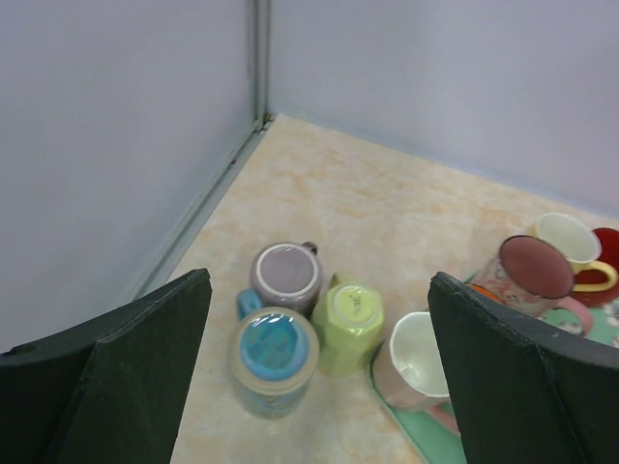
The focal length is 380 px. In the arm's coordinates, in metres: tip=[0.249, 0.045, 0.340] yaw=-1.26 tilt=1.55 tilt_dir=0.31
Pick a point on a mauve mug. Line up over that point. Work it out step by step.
Mauve mug: at (286, 270)
Where the gripper would land: (278, 440)
Error right in the picture ≈ -0.006 m, after correcting for the viewing angle (in raw pixels, the point is right of the landing spot)
Error up in the picture ≈ 0.157 m
Picture right, in the arm's axes = (cos(yaw), sin(yaw)) = (cos(-1.26), sin(-1.26)) = (0.306, -0.952)
Picture up, in the arm's axes = (-sin(yaw), cos(yaw)) = (0.952, 0.306)
Move = error right * picture right + error up * picture up = -0.006 * (0.306, -0.952) + 0.157 * (0.952, 0.306) = (0.148, 0.054) m
Goal = tip + move = (0.249, 0.045) + (0.148, 0.054) = (0.397, 0.099) m
Length of the move = sqrt(0.148^2 + 0.054^2) = 0.158 m
Lined up to begin with (within 0.02 m)? 0.158 >= 0.02, so no
